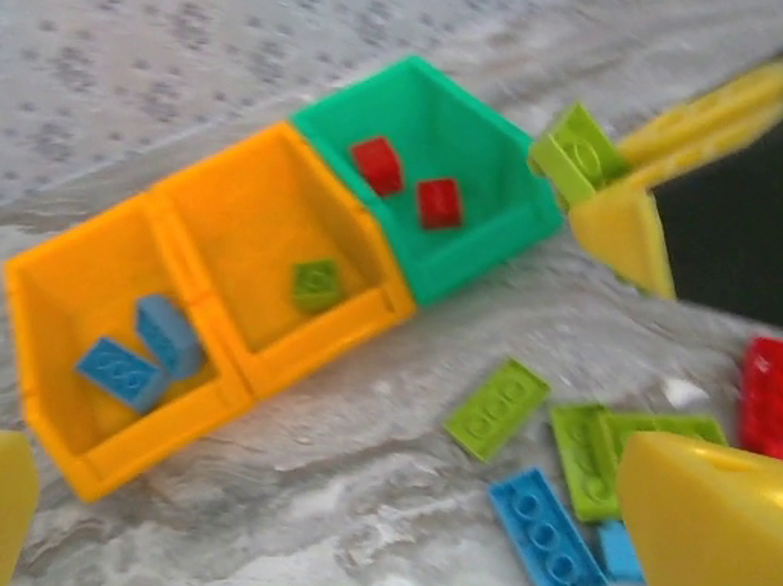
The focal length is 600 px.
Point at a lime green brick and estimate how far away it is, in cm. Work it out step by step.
Pixel: (513, 392)
Opposite edges: (461, 444), (534, 372)
Span in pixels = sqrt((534 - 461)**2 + (444 - 372)**2) = 103 px
Real span ~ 6.5 cm
Distance = focal length * real span / span in pixels = 600 * 6.5 / 103 = 37.9 cm
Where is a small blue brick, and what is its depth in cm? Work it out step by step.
Pixel: (110, 365)
Opposite edges: (112, 393), (135, 354)
Span in pixels = sqrt((135 - 112)**2 + (393 - 354)**2) = 45 px
Real span ~ 3.1 cm
Distance = focal length * real span / span in pixels = 600 * 3.1 / 45 = 41.3 cm
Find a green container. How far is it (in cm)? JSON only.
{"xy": [441, 132], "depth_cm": 49.4}
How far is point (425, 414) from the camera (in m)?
0.380
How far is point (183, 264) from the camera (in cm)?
39.9
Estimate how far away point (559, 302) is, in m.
0.409
